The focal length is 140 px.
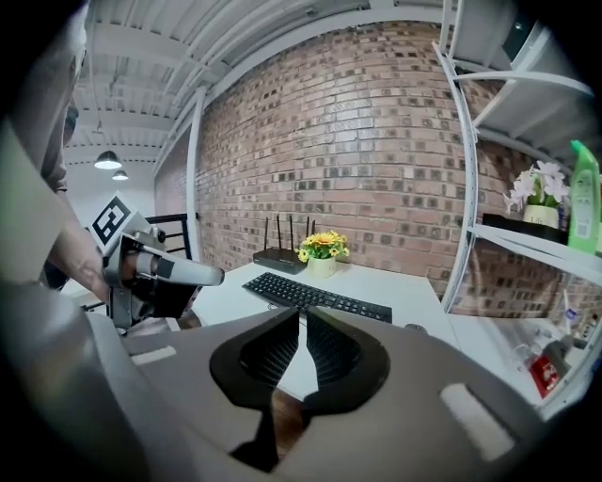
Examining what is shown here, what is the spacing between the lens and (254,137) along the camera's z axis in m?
0.89

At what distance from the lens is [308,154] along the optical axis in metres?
0.71

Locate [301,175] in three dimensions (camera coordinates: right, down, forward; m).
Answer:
(-0.006, -0.344, 0.753)

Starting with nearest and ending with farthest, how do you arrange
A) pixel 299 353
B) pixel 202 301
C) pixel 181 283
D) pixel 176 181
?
pixel 181 283 → pixel 299 353 → pixel 202 301 → pixel 176 181

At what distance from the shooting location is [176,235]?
1.39 metres

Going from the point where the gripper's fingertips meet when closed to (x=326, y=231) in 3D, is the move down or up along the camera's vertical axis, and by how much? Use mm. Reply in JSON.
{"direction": "up", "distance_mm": 86}

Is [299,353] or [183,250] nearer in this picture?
[299,353]

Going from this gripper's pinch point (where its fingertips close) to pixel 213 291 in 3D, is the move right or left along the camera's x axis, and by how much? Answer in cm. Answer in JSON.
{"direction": "left", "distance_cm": 30.2}

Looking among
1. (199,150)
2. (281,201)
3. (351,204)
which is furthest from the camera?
(199,150)

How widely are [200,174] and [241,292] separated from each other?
167.8cm

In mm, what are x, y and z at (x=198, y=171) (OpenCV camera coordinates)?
(-1304, -818, 1443)

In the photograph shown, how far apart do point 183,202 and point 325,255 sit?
2.44 metres

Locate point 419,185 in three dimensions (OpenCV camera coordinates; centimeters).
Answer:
(49.0, -21.6, 47.9)

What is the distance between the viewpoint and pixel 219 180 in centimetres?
118.7

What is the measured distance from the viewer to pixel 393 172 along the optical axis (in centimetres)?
52.4

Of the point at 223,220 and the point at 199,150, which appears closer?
the point at 223,220

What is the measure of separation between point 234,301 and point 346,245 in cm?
54.6

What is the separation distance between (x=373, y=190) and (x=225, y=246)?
131.4 cm

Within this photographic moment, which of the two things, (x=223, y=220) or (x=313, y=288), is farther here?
(x=223, y=220)

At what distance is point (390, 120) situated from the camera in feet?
1.55

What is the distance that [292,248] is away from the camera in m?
0.77

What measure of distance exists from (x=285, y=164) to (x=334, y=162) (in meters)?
0.31

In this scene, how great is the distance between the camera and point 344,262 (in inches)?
27.87

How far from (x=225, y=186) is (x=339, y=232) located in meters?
1.07

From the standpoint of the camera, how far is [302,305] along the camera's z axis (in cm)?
35.3

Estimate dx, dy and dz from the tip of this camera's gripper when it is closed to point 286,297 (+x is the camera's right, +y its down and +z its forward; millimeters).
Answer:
(-39, 118, 281)

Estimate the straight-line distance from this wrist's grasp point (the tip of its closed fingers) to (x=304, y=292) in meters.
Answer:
0.32
